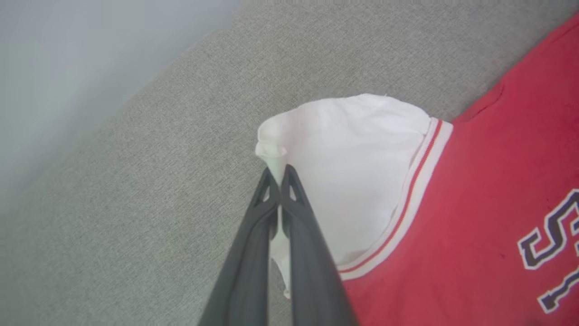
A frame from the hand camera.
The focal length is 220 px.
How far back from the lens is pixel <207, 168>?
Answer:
19.4 cm
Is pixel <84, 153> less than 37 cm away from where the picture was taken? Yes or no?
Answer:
yes
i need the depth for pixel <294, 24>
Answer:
22.4 cm
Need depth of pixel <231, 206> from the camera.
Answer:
18.1 cm
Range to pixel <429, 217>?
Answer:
15.8 cm
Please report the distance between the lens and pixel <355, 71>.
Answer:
19.8 cm
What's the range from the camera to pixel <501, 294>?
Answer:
14.5 cm
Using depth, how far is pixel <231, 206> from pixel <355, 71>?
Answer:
15.9 cm
